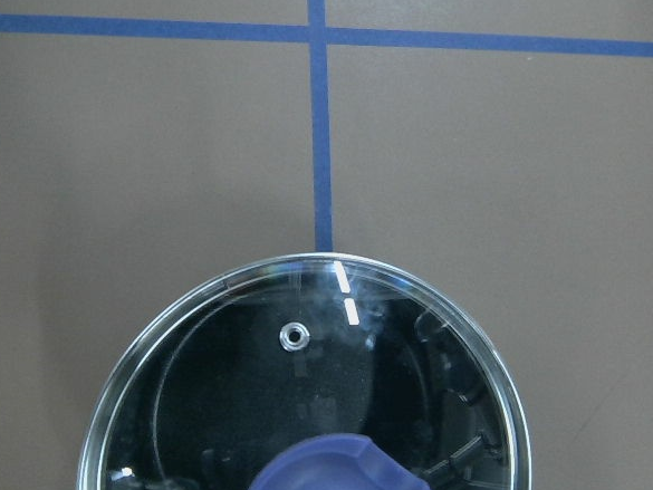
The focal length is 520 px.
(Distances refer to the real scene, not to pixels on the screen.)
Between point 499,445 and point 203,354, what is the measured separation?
0.131 metres

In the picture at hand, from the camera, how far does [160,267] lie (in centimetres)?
27.7

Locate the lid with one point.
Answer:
(300,368)

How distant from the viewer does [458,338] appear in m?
0.220

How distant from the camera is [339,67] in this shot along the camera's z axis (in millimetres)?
299

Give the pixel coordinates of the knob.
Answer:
(335, 484)

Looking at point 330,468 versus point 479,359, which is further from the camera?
point 479,359

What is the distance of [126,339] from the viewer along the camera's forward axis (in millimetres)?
272

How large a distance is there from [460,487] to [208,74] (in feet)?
0.795

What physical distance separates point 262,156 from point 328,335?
11.5cm

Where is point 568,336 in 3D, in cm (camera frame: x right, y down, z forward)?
(14.6, 5.5, 31.3)

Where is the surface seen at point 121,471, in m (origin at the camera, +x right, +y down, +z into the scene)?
(-0.083, 0.091, 0.207)

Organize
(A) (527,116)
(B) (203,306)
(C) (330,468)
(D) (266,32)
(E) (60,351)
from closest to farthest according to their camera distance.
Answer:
1. (C) (330,468)
2. (B) (203,306)
3. (E) (60,351)
4. (D) (266,32)
5. (A) (527,116)

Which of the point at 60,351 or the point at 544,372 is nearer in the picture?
the point at 60,351

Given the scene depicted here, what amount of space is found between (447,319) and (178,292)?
0.143m

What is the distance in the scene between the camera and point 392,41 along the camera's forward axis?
305 mm

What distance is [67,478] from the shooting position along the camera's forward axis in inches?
10.39

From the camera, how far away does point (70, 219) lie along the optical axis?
271 mm

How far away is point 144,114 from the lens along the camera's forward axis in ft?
0.918
